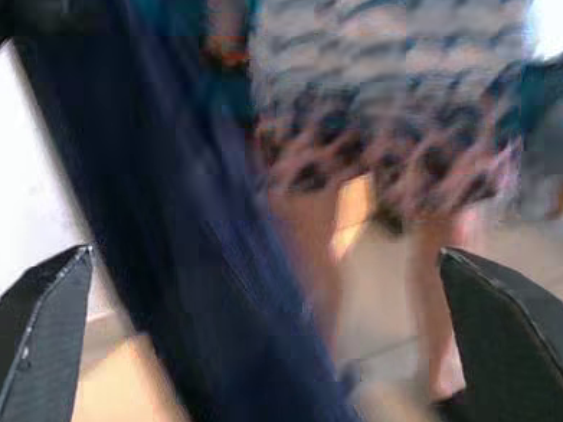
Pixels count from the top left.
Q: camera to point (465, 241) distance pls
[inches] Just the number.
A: 36.4
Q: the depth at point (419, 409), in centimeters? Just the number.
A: 112.8
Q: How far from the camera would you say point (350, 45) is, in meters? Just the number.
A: 0.738
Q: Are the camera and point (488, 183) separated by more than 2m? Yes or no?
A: No
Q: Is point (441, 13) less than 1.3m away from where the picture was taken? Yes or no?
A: Yes
